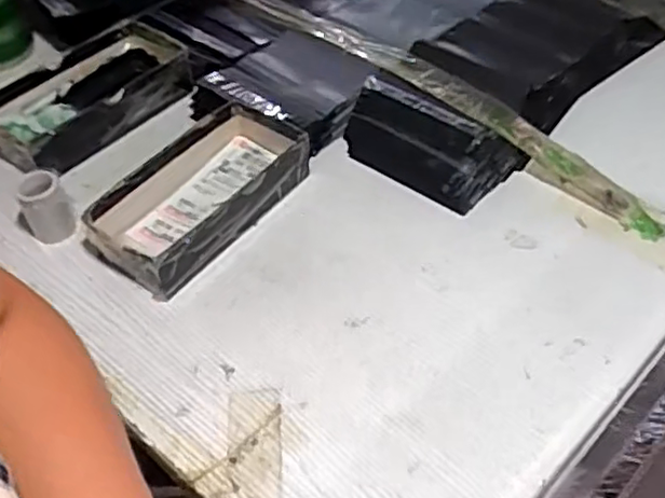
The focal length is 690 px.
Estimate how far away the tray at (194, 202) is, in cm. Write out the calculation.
Edge pixels: (114, 267), (278, 121)
Physical size ≈ 21.9 cm
Size in the image = √((278 − 114)² + (267 − 121)²) = 220 px
Depth = focal length × physical size ÷ size in the image = 690 × 21.9 ÷ 220 = 68.7 cm
